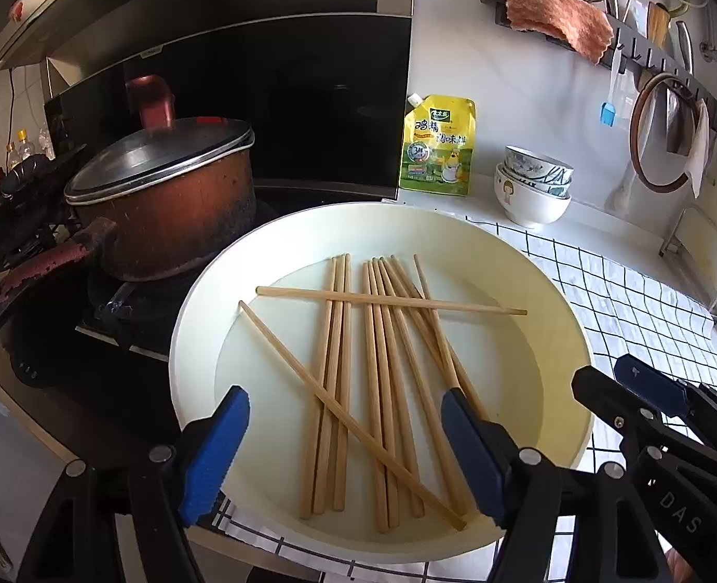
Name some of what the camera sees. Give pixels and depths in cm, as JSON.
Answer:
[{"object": "basin", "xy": [559, 324], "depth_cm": 21.7}, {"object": "pot", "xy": [165, 220], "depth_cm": 20.5}, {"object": "chopsticks", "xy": [383, 376], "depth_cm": 22.0}]

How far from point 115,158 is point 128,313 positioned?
0.154 meters

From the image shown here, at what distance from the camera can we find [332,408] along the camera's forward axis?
0.641ft

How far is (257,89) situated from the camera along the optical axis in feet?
1.350

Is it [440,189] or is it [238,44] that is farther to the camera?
[440,189]

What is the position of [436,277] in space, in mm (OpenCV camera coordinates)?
(78, -14, 308)

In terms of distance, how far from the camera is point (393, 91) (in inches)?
15.47

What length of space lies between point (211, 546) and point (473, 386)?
0.220 metres

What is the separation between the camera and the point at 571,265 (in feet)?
1.261

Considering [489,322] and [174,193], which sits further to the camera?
[489,322]

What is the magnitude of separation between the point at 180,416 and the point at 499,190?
1.646 feet

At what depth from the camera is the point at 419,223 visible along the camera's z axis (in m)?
0.304

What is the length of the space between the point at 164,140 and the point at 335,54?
0.915ft

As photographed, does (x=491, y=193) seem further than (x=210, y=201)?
Yes

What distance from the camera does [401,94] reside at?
1.297 ft

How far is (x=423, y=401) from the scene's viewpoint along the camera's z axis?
0.683ft

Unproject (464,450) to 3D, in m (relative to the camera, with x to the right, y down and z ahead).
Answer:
(0.034, 0.050, 0.087)

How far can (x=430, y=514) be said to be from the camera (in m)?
0.149
